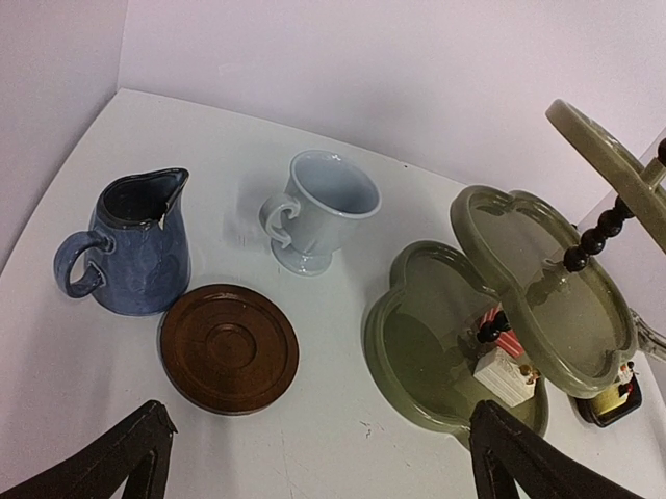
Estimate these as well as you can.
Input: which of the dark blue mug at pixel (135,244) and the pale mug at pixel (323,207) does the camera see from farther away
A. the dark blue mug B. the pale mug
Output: B.
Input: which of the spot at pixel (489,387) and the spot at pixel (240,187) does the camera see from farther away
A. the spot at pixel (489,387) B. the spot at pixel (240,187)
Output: B.
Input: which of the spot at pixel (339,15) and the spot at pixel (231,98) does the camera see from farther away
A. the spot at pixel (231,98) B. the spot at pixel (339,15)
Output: A.
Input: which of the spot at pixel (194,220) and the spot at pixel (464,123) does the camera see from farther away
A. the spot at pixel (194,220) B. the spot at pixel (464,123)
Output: B.
